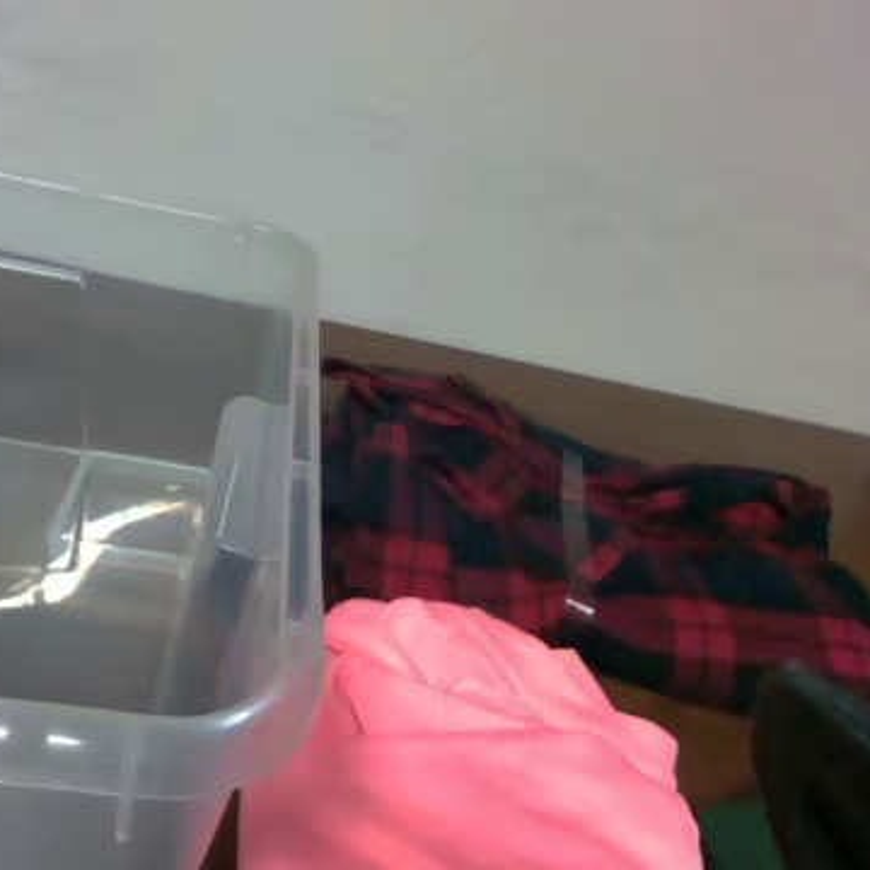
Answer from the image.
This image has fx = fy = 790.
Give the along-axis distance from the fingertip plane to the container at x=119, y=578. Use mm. 203
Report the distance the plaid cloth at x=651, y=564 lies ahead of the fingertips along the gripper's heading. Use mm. 236
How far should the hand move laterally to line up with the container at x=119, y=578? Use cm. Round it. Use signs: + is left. 10
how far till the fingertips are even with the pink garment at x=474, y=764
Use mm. 109
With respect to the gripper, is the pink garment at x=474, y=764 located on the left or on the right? right
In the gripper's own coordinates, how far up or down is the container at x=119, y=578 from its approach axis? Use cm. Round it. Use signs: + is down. 12
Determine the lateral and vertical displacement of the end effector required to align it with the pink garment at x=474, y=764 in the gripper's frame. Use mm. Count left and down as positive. [-35, 127]
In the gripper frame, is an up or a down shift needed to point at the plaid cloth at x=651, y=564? down
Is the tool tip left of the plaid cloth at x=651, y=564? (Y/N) Y
